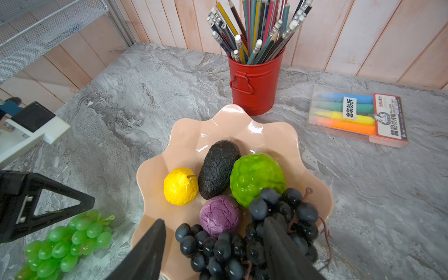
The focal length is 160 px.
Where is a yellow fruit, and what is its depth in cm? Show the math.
Location: (181, 189)
Edge pixels: (181, 168), (181, 205)
Apparent size = 205 - 168 = 37 px
Real size ~ 5.0 cm
Distance = focal length * real size / apparent size = 160 * 5.0 / 37 = 21.6 cm
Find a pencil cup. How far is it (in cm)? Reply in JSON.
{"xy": [254, 80], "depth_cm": 26.1}
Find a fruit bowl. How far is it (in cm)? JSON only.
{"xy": [273, 138], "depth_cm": 24.4}
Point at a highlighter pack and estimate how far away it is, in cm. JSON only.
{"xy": [364, 116], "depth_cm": 26.6}
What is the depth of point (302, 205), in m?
0.151
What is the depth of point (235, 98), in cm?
32.6
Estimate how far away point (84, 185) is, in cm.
32.7
